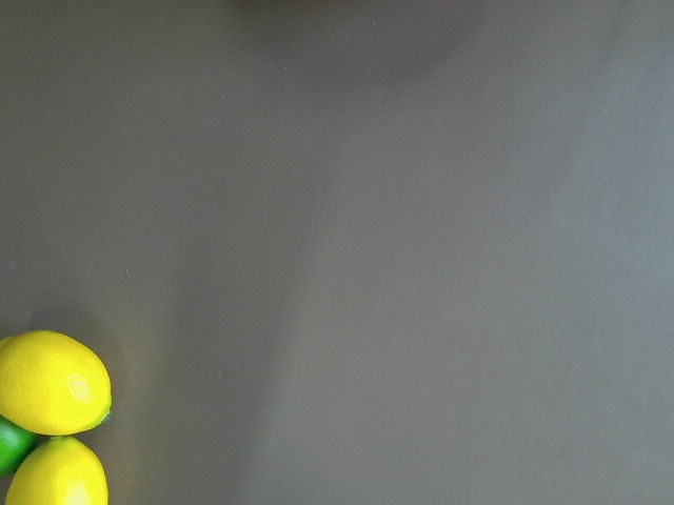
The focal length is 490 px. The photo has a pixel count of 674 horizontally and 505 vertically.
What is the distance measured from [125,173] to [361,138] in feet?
0.620

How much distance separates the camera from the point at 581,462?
1.242 ft

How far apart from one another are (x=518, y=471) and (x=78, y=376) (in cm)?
33.9

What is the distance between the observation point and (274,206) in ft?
1.258

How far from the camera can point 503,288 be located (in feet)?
1.241

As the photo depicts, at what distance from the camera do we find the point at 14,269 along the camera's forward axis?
392 millimetres

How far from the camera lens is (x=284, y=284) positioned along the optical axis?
38.4 centimetres

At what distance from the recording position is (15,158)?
39.0 centimetres

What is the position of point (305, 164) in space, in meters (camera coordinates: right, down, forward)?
(-0.025, -0.068, 0.382)

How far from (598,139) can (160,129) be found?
0.341m

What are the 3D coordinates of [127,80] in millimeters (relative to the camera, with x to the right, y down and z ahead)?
(-167, -135, 386)

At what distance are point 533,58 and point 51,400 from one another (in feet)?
1.421

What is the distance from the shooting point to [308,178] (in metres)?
0.382

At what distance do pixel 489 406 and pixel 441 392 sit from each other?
0.125 feet

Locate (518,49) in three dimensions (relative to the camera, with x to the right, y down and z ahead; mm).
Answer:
(139, -155, 375)

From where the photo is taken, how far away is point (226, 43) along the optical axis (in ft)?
1.256

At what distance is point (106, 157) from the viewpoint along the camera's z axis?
38.7 cm

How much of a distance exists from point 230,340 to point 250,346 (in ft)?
0.055
